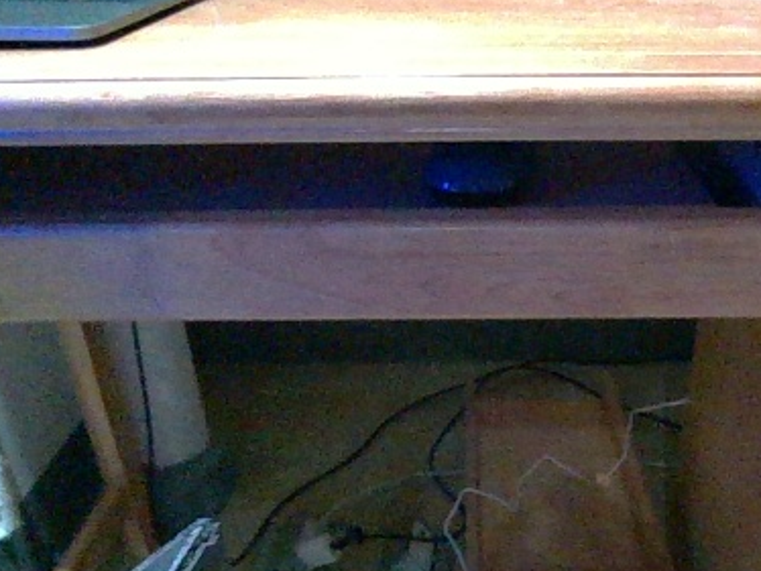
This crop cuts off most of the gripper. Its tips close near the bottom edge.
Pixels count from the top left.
* **the mouse seen at column 473, row 181 approach depth from the gripper tips:** 29 centimetres
* **required lateral move for the mouse seen at column 473, row 181:** Left
